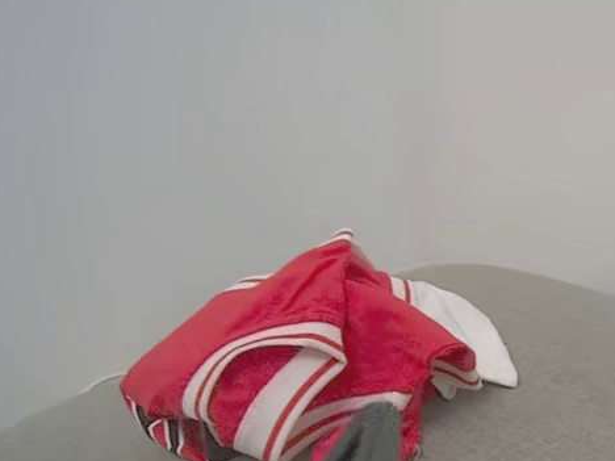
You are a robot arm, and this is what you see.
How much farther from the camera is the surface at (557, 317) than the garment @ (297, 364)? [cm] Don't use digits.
twelve centimetres

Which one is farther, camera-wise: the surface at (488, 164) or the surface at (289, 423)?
the surface at (488, 164)

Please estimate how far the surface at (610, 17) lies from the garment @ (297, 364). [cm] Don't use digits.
forty-eight centimetres

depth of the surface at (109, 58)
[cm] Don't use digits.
ninety-two centimetres

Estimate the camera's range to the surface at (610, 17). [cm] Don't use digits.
sixty centimetres

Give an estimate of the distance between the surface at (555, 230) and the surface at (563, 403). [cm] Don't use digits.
forty-one centimetres

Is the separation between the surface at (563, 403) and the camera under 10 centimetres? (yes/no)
no

